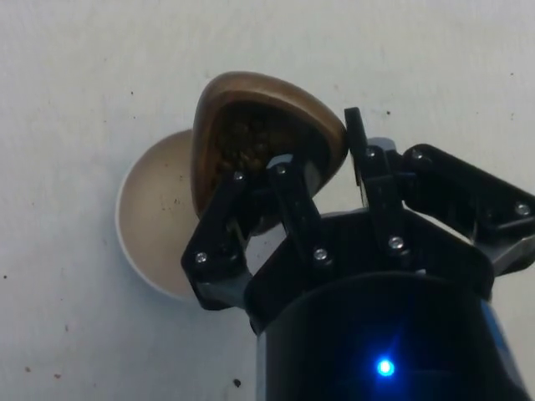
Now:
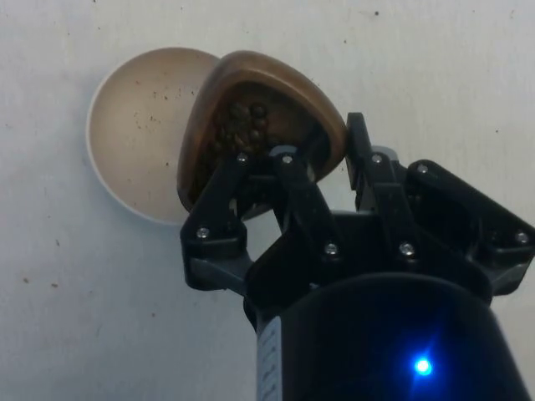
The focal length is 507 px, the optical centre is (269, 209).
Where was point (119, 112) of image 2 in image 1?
[147, 191]
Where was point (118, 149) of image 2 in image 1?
[142, 227]
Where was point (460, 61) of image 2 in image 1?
[467, 156]
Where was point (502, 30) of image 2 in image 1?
[504, 129]
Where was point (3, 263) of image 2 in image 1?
[8, 349]
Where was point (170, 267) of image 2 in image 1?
[182, 358]
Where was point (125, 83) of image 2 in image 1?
[156, 163]
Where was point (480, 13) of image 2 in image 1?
[482, 114]
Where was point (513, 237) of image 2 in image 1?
moved
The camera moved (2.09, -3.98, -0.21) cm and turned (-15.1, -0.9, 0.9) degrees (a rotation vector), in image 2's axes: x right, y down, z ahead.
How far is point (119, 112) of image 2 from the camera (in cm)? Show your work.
Match in image 1: (147, 191)
Lens distortion: small
Corrected for the turn = (147, 191) rotated by (15.1, 0.9, -0.9) degrees = (149, 55)
Shift in y = 55 − 112 = -57 px
Pixels from centre = 55 − 209 = -154 px
Depth = (focal length × move down − pixels from centre × move ahead) / shift = (507 × (-3.98) − (-154) × (-0.21)) / (-57) = (-2017.86 − 32.34) / (-57) = -2050.2 / (-57) = 36.0 cm
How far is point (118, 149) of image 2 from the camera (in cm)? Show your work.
Match in image 1: (142, 227)
Lens distortion: small
Corrected for the turn = (142, 227) rotated by (15.1, 0.9, -0.9) degrees = (147, 94)
Shift in y = 94 − 149 = -55 px
Pixels from centre = 94 − 209 = -115 px
Depth = (focal length × move down − pixels from centre × move ahead) / shift = (507 × (-3.98) − (-115) × (-0.21)) / (-55) = (-2017.86 − 24.15) / (-55) = -2042.01 / (-55) = 37.1 cm
